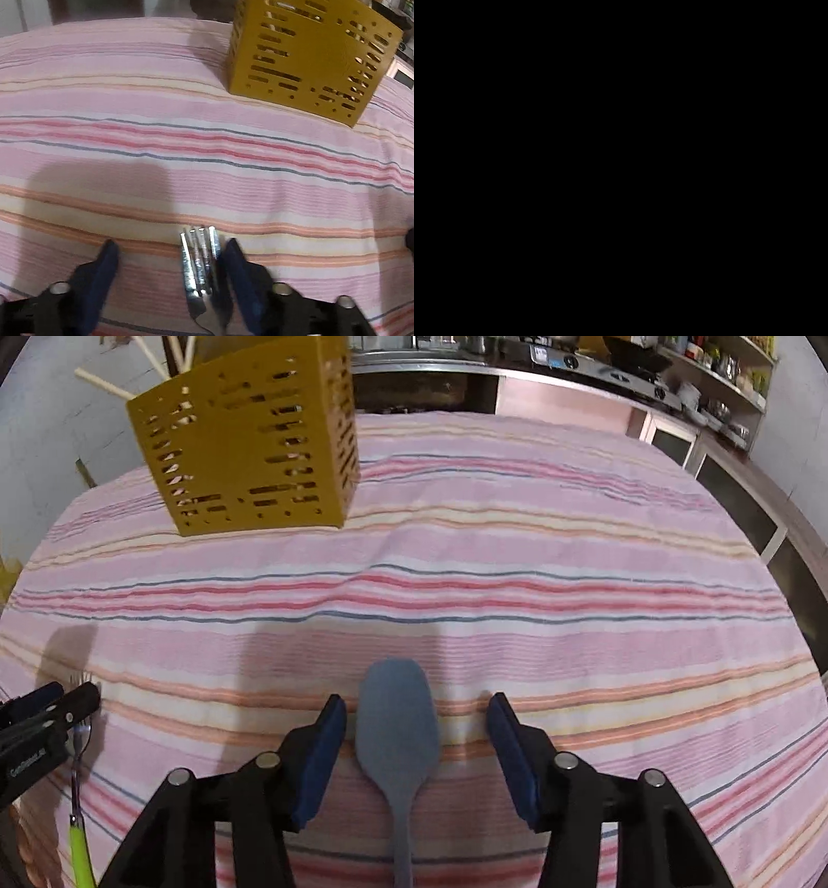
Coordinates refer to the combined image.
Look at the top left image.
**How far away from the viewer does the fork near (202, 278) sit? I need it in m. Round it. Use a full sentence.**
In camera coordinates, the fork near (202, 278) has a depth of 0.11 meters.

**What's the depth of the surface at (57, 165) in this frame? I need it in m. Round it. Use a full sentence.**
Seen from the camera, the surface at (57, 165) lies at a depth of 0.14 meters.

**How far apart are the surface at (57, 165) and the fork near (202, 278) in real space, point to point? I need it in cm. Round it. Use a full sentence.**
Measured in 3D, the distance from the surface at (57, 165) to the fork near (202, 278) is 12 centimeters.

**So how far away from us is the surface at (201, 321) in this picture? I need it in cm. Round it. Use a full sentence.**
The surface at (201, 321) has a depth from the camera of 10 centimeters.

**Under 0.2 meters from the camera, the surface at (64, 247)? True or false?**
true

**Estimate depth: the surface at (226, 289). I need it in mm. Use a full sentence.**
The surface at (226, 289) sits 108 millimeters from the camera.

